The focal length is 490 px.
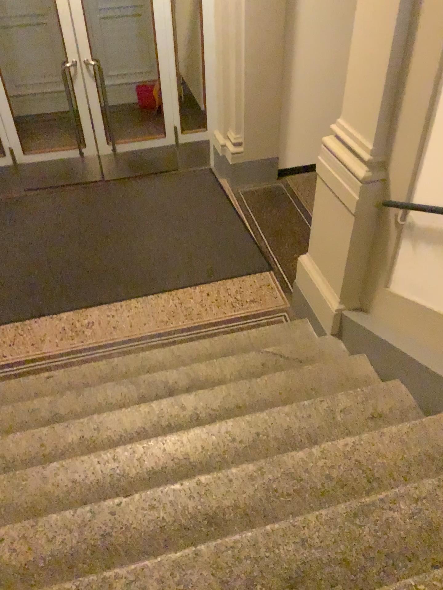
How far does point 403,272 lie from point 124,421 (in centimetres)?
168

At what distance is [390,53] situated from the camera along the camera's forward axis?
2197 millimetres

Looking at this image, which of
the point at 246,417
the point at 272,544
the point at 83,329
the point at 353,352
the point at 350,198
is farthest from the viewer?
the point at 83,329

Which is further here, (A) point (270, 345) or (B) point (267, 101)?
(B) point (267, 101)

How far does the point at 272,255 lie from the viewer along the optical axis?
4.34 m

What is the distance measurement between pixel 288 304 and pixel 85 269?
1781 mm

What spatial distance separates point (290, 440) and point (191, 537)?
67cm

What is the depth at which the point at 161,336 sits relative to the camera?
3607 mm

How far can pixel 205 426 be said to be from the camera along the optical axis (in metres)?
2.43

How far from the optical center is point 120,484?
2.12m

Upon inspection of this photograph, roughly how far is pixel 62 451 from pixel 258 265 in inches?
93.4

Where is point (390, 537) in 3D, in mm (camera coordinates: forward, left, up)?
(1663, -575, -843)

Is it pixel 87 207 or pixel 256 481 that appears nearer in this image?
pixel 256 481

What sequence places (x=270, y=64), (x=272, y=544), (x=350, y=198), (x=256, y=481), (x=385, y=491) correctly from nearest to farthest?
(x=272, y=544) < (x=385, y=491) < (x=256, y=481) < (x=350, y=198) < (x=270, y=64)

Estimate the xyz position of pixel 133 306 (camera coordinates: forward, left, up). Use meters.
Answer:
(3.90, 0.69, -0.14)

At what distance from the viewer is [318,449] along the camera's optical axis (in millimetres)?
2082

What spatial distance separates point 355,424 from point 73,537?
1.31 m

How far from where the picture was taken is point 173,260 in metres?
4.32

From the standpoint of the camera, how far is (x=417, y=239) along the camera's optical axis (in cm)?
246

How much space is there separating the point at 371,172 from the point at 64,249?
2929mm

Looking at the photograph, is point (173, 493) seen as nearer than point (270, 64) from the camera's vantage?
Yes

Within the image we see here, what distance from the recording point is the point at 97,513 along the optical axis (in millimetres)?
1899

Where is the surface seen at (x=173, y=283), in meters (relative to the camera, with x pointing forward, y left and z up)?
(4.10, 0.40, 0.04)
